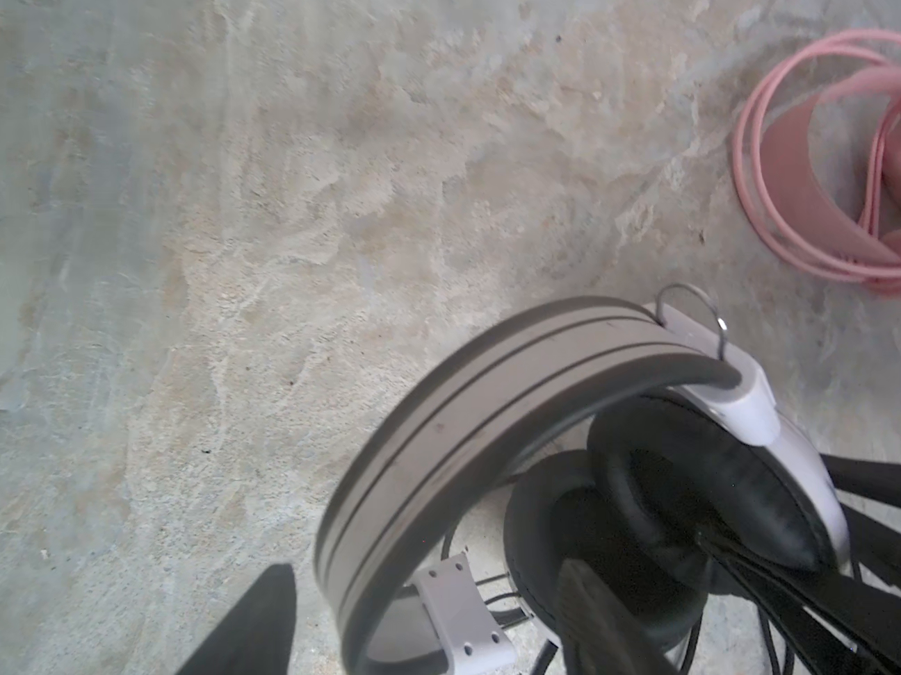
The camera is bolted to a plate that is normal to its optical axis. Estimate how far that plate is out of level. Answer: ~16 degrees
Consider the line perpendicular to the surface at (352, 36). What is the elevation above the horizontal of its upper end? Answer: ~90 degrees
